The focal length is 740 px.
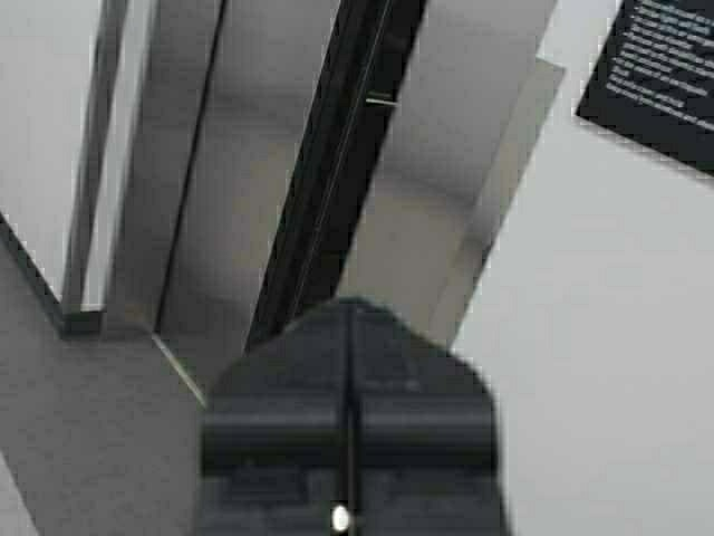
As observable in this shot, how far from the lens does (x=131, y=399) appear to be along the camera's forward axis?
1902mm

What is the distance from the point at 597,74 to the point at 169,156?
134.1cm

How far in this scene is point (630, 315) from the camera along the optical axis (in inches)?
30.57

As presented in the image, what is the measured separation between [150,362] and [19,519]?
63.6 cm

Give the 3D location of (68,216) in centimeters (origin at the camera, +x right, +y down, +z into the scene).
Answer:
(-75.9, -18.8, 194.2)

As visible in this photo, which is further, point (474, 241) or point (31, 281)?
point (31, 281)

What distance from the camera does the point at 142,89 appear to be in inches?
68.94

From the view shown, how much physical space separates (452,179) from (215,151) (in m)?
0.79

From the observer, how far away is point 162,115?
1817mm

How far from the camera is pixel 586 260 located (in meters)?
0.81

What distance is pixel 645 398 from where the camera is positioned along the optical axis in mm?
772

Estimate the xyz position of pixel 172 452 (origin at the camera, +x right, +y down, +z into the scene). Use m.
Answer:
(-0.444, 0.403, 1.778)

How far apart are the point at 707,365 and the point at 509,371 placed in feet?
0.79

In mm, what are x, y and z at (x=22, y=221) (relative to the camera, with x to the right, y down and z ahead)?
(-1000, -197, 2207)

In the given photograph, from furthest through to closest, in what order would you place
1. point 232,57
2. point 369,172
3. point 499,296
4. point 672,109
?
point 232,57 > point 369,172 > point 499,296 > point 672,109

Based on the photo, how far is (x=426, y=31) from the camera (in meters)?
1.24

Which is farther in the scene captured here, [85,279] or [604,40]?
[85,279]

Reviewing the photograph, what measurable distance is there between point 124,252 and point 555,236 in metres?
1.41

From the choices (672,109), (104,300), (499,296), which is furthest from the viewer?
(104,300)

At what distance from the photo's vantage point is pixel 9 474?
5.186 feet

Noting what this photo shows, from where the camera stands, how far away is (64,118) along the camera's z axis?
6.295ft

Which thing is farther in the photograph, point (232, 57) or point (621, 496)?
point (232, 57)

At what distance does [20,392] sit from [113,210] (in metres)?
0.51
